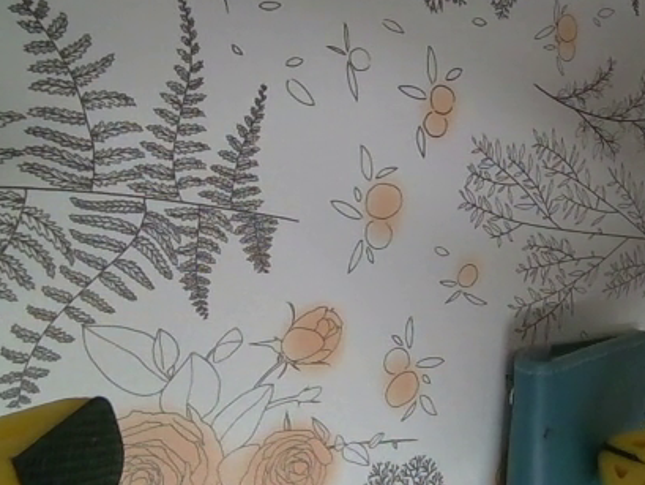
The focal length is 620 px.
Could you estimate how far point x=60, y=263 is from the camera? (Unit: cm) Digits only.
14.6
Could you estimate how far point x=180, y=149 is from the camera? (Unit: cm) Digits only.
15.3
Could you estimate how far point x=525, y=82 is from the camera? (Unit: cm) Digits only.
20.1
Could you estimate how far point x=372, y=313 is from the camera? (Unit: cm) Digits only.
18.8
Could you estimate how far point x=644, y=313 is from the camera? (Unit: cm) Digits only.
25.3
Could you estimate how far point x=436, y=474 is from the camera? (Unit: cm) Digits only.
21.1
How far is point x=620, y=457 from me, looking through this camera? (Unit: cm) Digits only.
21.2
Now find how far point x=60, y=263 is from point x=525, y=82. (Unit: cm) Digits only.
15.1
